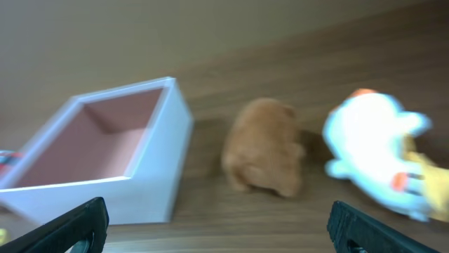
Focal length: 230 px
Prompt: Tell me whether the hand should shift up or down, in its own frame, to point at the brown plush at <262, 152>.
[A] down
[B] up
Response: [A] down

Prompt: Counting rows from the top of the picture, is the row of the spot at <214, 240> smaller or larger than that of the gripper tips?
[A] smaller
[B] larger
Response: [B] larger

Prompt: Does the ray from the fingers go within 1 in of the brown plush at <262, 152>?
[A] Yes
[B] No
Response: [B] No

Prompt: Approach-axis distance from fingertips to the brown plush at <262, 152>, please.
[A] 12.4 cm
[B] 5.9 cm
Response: [A] 12.4 cm

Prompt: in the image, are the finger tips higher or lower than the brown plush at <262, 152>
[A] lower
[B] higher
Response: [A] lower

